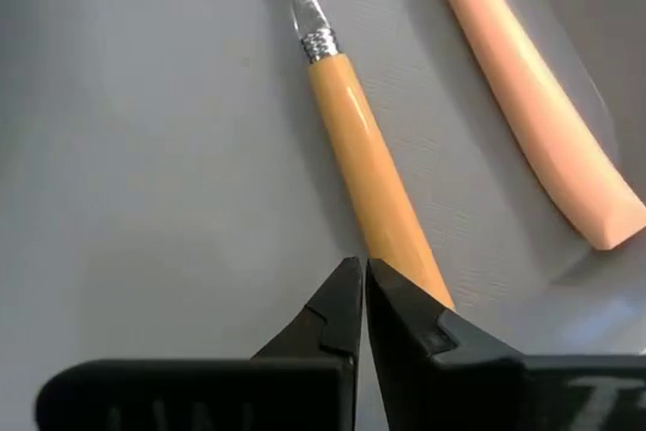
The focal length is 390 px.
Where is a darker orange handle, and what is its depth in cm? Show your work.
Pixel: (414, 256)
Opposite edges: (352, 199), (400, 179)
Size in the image = sqrt((400 - 352)^2 + (199 - 179)^2) = 52 px
Real size ≈ 1.6 cm
Depth = focal length * real size / size in the image = 390 * 1.6 / 52 = 12.0 cm
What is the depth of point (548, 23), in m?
0.133
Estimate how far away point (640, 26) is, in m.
0.121
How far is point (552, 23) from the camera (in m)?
0.133
